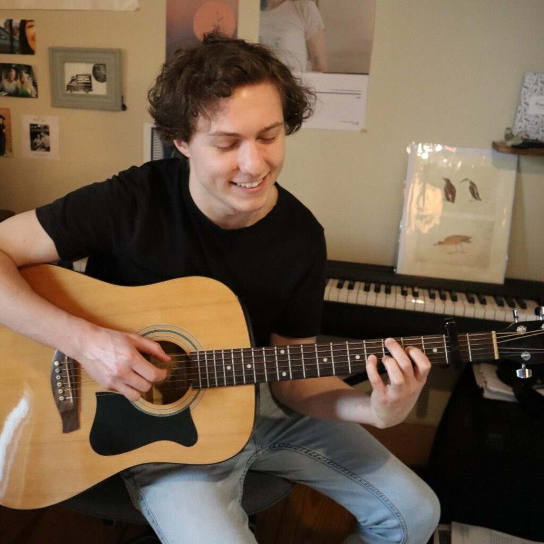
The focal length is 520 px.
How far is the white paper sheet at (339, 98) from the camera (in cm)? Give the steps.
Edges: (301, 78), (368, 78)
Real span: about 22.8 cm
Span in pixels = 368 - 301 = 67 px
Distance from the camera = focal length * real span / span in pixels = 520 * 22.8 / 67 = 177.0 cm
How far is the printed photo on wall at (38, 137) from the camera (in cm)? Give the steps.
Edges: (40, 116), (40, 158)
Real span: about 16.6 cm
Span in pixels = 158 - 116 = 42 px
Distance from the camera = focal length * real span / span in pixels = 520 * 16.6 / 42 = 205.5 cm
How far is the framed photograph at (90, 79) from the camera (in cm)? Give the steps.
Edges: (50, 79), (122, 79)
Real span: about 26.9 cm
Span in pixels = 122 - 50 = 72 px
Distance from the camera = focal length * real span / span in pixels = 520 * 26.9 / 72 = 194.3 cm
